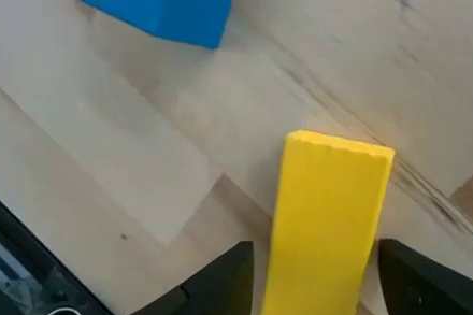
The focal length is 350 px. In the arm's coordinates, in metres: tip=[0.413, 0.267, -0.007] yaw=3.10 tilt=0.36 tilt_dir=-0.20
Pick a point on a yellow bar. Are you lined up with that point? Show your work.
Yellow bar: at (328, 247)
Spot straight below the gripper: (322, 254)
Offset right in the picture ≈ 0.004 m
Offset up in the picture ≈ 0.007 m
Picture right, in the arm's axes = (cos(yaw), sin(yaw)) = (cos(3.10), sin(3.10)) = (-0.999, 0.042)
Picture up, in the arm's axes = (-sin(yaw), cos(yaw)) = (-0.042, -0.999)
Move = offset right × picture right + offset up × picture up = 0.004 × (-0.999, 0.042) + 0.007 × (-0.042, -0.999) = (-0.004, -0.007) m
New position = tip + move = (0.413, 0.267) + (-0.004, -0.007) = (0.409, 0.260) m
Length of the move = √((-0.004)² + (-0.007)²) = 0.008 m
Lined up (within 0.02 m)? 0.008 < 0.02, so yes
